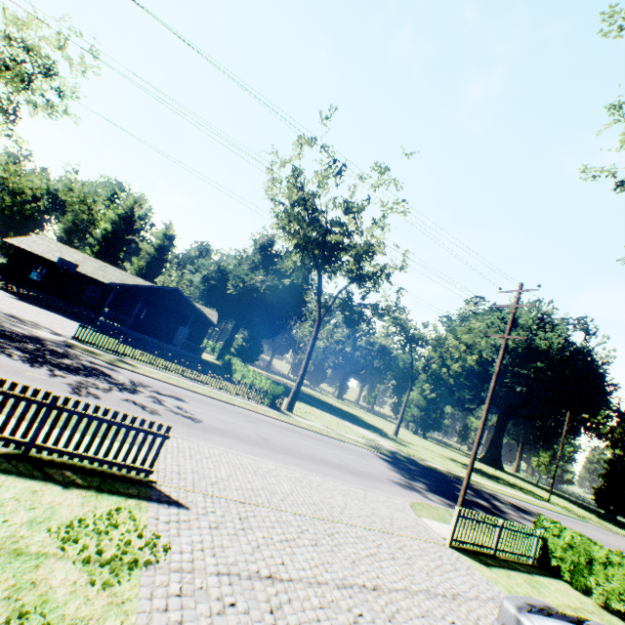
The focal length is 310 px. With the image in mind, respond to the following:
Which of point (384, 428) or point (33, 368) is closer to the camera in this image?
point (33, 368)

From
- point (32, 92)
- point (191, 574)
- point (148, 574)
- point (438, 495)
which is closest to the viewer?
point (148, 574)

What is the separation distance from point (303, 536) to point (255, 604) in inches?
111

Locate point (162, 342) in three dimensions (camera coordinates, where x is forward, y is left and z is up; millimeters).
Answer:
(31672, 15193, -3019)

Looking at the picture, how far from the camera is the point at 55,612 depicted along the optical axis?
11.9ft

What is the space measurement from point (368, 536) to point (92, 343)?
19731mm

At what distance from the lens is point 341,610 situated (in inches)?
219

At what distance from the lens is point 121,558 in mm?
4715

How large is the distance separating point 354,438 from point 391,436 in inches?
815

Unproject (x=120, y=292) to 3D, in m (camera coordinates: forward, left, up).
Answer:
(34.66, 21.28, 2.22)

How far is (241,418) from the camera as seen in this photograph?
17.3 meters

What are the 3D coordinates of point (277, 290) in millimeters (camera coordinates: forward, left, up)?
(49031, 5439, 3448)

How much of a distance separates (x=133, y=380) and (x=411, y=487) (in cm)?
1602

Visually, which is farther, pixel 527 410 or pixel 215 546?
pixel 527 410

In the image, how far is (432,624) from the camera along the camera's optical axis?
621 cm

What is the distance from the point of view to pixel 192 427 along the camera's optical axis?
1230cm

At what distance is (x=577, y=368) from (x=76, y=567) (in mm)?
76332

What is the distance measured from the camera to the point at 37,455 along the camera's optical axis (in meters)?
6.34

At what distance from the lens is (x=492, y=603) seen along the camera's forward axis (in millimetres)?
8086

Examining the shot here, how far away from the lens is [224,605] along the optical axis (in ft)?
15.3

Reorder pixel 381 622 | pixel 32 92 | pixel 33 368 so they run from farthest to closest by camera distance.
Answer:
pixel 32 92, pixel 33 368, pixel 381 622

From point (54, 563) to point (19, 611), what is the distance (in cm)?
77

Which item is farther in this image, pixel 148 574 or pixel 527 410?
pixel 527 410
